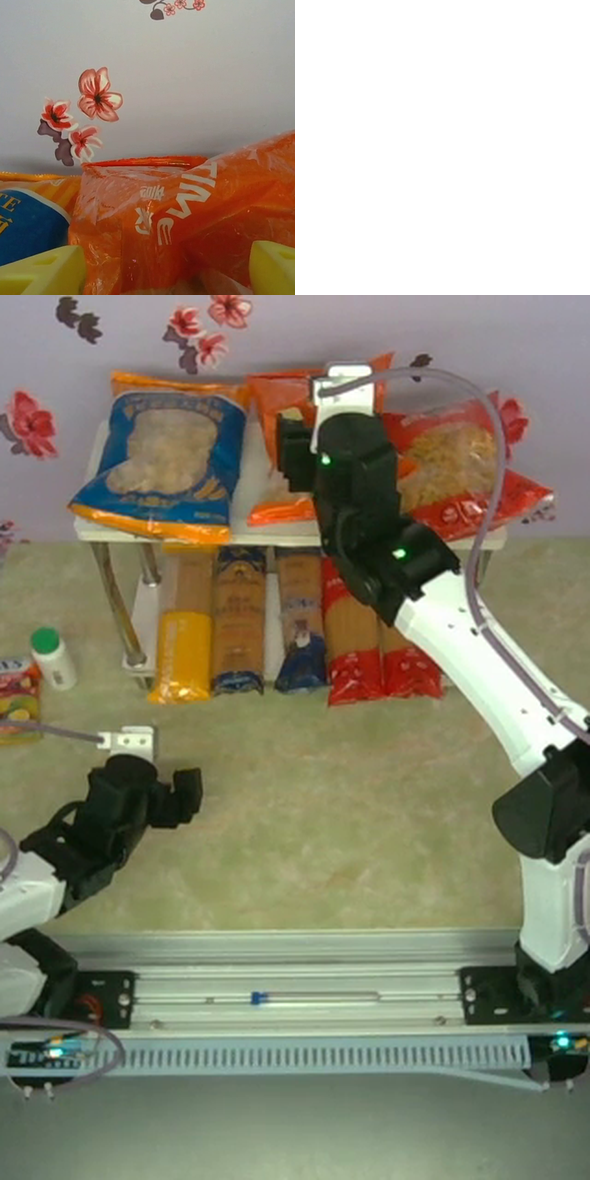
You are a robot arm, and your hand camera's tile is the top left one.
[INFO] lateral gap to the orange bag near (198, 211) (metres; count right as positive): 0.015
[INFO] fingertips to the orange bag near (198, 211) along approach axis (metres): 0.039
